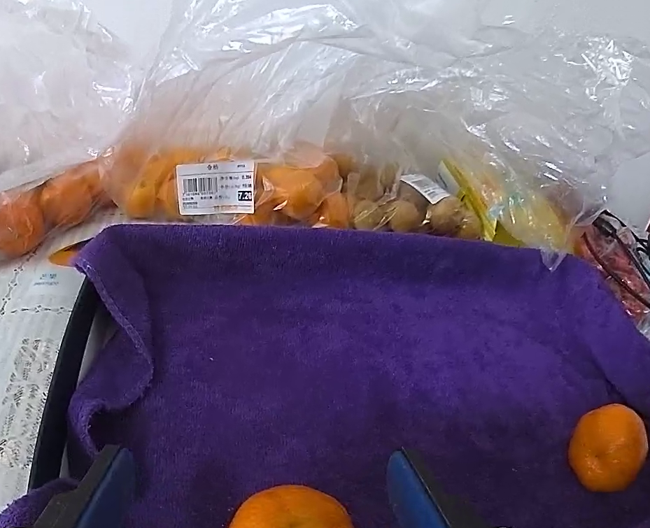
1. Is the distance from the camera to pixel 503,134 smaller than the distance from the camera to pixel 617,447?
no
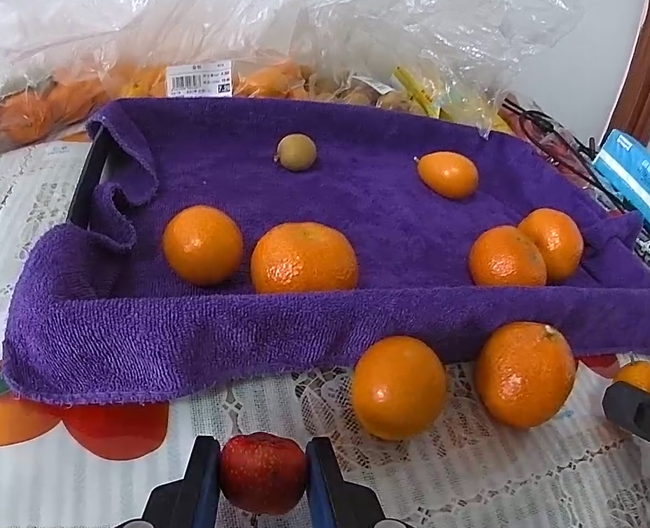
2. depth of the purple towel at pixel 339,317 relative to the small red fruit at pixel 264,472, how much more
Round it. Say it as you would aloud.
four centimetres
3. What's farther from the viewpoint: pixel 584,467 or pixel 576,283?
pixel 576,283
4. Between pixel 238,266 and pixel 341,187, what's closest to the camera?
pixel 238,266
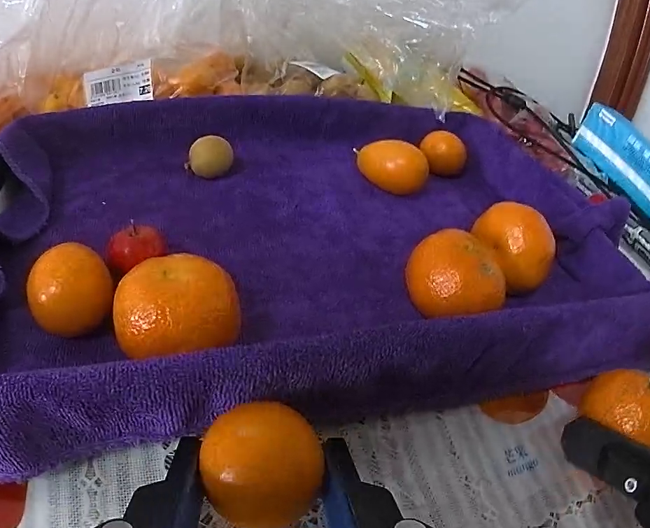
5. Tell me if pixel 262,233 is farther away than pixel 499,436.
yes
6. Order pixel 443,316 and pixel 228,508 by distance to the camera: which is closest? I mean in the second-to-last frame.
pixel 228,508
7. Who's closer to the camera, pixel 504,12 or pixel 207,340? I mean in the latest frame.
pixel 207,340
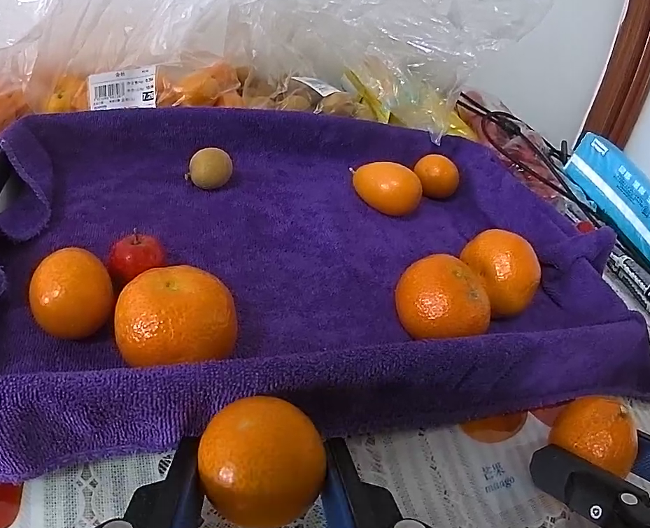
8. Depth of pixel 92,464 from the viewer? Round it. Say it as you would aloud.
eleven centimetres
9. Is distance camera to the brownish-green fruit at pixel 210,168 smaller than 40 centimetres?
yes
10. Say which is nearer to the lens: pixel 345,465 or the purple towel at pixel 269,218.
pixel 345,465
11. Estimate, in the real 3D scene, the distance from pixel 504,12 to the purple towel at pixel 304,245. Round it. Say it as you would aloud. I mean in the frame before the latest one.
twenty-four centimetres
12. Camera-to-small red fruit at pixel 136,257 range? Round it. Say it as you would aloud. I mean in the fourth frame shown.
sixteen centimetres
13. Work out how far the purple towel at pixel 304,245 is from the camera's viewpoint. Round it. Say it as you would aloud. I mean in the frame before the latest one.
twenty centimetres
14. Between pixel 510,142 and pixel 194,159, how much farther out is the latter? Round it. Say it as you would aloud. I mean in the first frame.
four centimetres
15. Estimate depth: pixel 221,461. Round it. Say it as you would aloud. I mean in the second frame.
ten centimetres
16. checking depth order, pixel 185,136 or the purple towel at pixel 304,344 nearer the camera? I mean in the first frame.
the purple towel at pixel 304,344
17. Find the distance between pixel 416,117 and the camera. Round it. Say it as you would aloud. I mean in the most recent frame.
thirty-one centimetres
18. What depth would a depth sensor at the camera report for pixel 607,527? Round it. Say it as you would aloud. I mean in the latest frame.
ten centimetres
